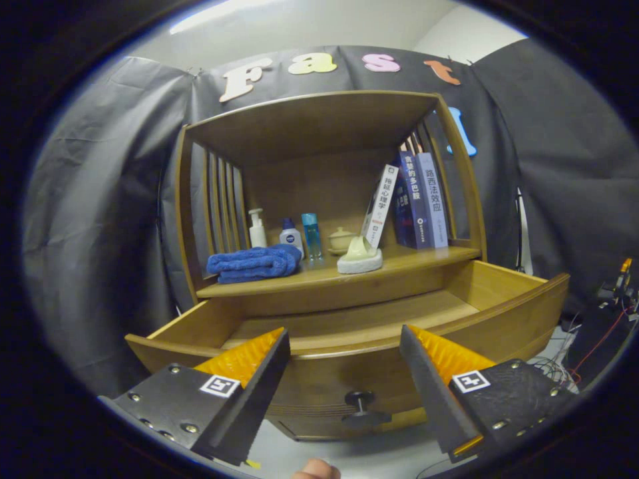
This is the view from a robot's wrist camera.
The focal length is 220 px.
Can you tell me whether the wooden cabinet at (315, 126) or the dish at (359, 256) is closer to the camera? dish
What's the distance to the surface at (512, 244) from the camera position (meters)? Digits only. 0.73
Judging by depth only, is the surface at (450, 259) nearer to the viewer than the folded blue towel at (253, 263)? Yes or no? Yes
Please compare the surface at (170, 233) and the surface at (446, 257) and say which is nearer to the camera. surface at (446, 257)
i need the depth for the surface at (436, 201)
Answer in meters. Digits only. 0.42
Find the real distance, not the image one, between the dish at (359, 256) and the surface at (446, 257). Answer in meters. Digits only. 0.15
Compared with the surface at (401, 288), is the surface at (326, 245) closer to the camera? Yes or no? No
